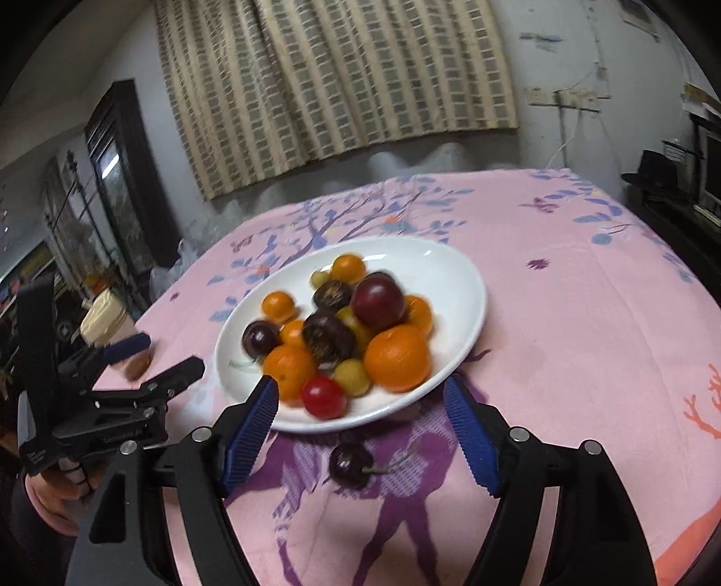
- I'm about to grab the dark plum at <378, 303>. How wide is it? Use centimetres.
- 3.5 cm
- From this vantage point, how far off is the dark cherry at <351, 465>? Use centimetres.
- 14.1 cm
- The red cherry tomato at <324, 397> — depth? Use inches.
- 6.4 in
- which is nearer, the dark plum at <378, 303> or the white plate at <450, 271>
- the dark plum
